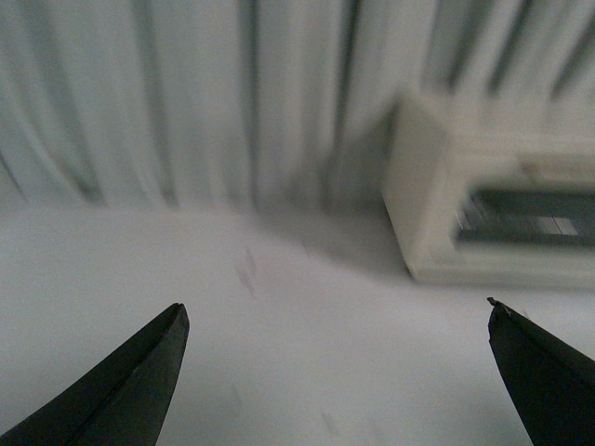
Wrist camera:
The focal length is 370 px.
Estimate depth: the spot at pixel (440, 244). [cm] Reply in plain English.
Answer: From where the picture was taken, the spot at pixel (440, 244) is about 43.8 centimeters away.
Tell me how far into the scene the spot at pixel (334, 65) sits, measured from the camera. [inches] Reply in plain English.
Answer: The depth of the spot at pixel (334, 65) is 19.1 inches.
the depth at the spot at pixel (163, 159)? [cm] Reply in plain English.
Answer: Relative to the camera, the spot at pixel (163, 159) sits at a depth of 57.0 centimeters.
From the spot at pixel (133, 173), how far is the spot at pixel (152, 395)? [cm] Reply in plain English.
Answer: The segment joining the spot at pixel (133, 173) and the spot at pixel (152, 395) has a length of 55.9 centimeters.
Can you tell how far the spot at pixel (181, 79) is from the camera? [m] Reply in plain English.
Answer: The estimated depth of the spot at pixel (181, 79) from the camera is 0.487 meters.
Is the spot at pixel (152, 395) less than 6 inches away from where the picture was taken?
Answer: Yes.
